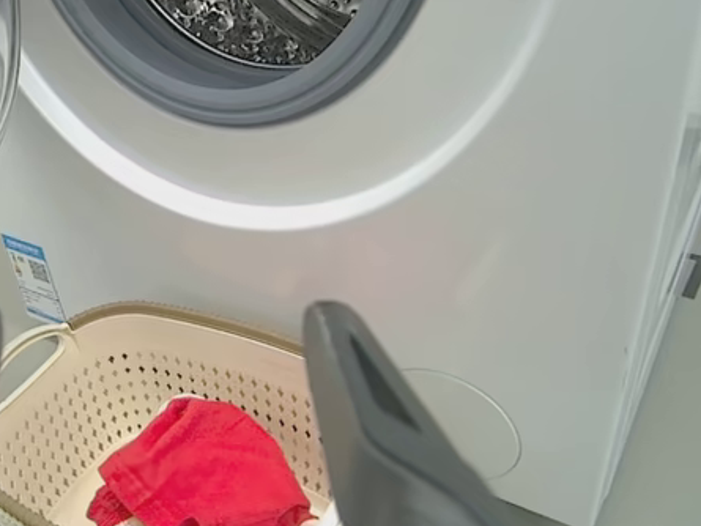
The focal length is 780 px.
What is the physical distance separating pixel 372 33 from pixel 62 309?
0.42m

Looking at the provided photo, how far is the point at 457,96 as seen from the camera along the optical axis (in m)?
0.48

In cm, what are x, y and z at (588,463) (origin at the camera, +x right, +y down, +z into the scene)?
(15.1, 13.4, 56.4)

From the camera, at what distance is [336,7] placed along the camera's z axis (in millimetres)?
516

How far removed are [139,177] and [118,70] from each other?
0.08 meters

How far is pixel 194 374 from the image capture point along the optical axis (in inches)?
24.26

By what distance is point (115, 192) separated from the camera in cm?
60.8

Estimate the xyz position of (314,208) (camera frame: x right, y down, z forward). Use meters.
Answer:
(-0.027, -0.038, 0.554)

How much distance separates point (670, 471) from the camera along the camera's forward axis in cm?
67.9

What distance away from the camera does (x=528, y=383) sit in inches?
21.55

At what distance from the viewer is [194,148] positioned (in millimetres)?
573

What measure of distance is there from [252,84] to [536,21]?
0.19m

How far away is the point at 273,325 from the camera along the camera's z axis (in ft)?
1.98

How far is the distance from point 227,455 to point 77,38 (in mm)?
336

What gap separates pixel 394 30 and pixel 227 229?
0.602 feet

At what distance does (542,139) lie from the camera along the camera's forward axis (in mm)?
461

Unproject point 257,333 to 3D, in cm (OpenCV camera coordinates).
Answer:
(-6.9, 5.3, 58.3)

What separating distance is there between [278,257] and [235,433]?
0.13m
